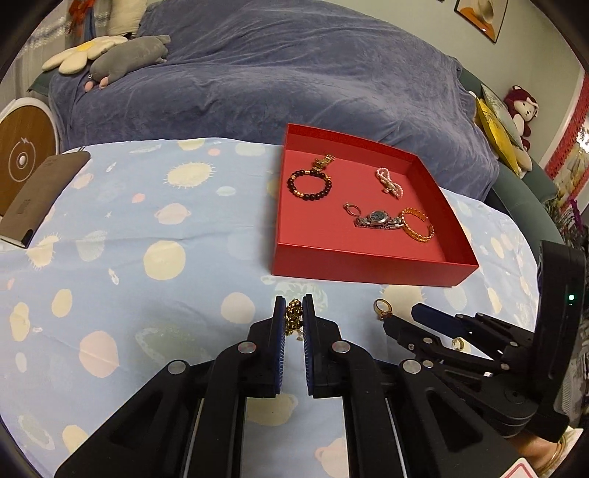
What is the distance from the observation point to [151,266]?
188mm

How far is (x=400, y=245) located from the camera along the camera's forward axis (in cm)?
27.2

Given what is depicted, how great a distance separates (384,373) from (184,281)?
181 millimetres

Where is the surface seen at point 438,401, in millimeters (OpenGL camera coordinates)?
(42, -45, -45)

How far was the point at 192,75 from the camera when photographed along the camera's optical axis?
23.34 inches

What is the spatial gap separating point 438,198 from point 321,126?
0.543 meters

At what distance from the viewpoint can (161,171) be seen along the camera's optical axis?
267 millimetres

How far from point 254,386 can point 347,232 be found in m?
0.226

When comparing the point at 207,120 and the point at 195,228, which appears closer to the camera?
the point at 195,228

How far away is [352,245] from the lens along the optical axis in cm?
25.6

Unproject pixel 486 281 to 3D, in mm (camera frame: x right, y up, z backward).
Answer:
(312, -56, -273)

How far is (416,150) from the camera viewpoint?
2.479 feet

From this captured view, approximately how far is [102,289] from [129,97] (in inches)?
32.04

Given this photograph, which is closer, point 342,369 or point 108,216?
point 342,369

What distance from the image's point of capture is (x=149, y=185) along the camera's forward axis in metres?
0.248

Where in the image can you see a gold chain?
(293, 316)

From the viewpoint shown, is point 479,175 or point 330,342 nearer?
point 330,342

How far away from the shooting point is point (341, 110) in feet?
2.193
